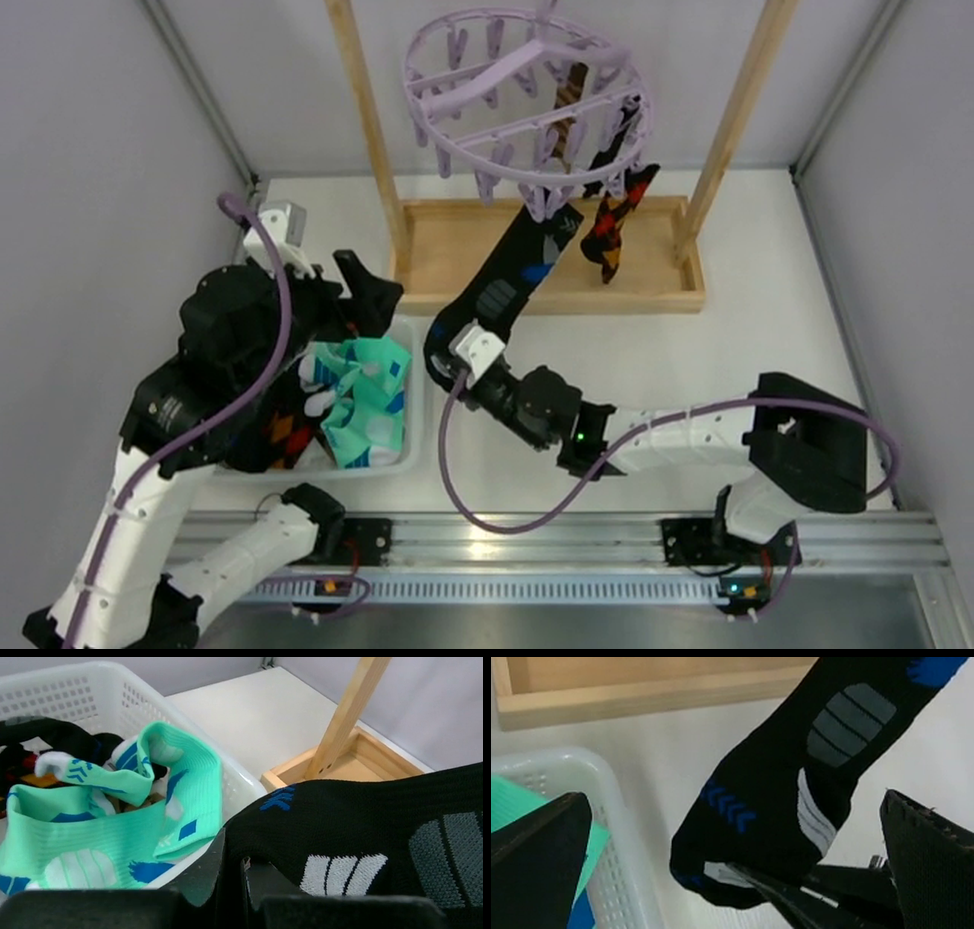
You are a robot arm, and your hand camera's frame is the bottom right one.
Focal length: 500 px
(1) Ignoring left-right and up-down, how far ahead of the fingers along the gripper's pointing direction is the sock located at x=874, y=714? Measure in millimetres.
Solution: Approximately 122 millimetres
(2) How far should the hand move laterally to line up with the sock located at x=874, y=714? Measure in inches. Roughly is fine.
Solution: Right by 3 inches
